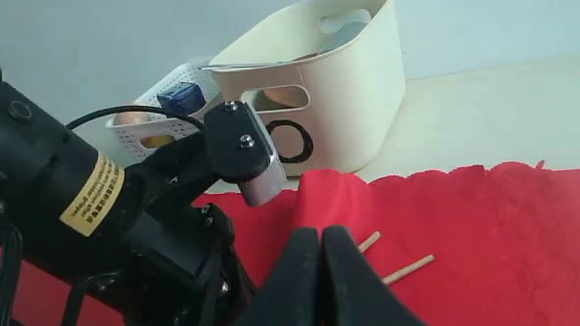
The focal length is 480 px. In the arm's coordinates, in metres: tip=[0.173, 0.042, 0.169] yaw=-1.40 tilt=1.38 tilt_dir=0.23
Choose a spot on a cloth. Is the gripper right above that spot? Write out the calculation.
Cloth: at (523, 284)
Where the gripper would land: below the image
Gap right in the image ~ 0.097 m
Gap up in the image ~ 0.144 m
Image right, in the arm's axes = (cos(yaw), sin(yaw)) = (cos(-1.40), sin(-1.40)) = (0.170, -0.985)
Image up, in the arm's axes = (-sin(yaw), cos(yaw)) = (0.985, 0.170)
Move = gap right * image right + gap up * image up = 0.097 * (0.170, -0.985) + 0.144 * (0.985, 0.170) = (0.158, -0.071) m
New position = tip + move = (0.173, 0.042) + (0.158, -0.071) = (0.331, -0.029) m
Distance to move = sqrt(0.158**2 + (-0.071)**2) = 0.173 m
Lined up (within 0.02 m)? 0.173 >= 0.02, so no
